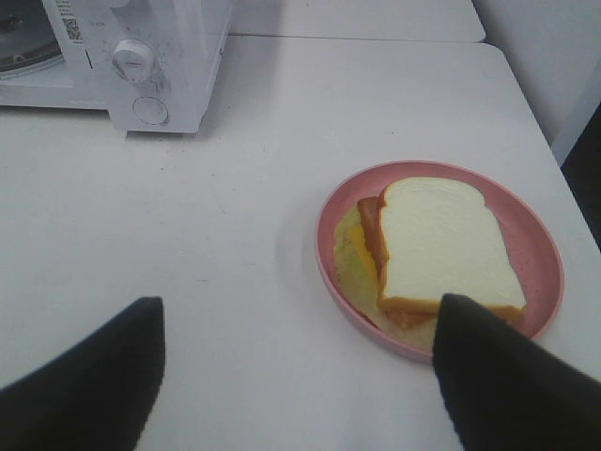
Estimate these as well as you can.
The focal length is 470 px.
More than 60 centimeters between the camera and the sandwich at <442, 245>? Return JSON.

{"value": false}

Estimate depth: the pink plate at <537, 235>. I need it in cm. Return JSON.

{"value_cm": 42.2}

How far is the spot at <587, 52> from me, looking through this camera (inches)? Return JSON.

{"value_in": 20.9}

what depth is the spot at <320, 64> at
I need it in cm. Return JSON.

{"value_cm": 66.7}

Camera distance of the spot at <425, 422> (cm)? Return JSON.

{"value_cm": 33.7}

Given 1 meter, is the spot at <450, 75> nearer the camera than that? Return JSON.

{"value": true}

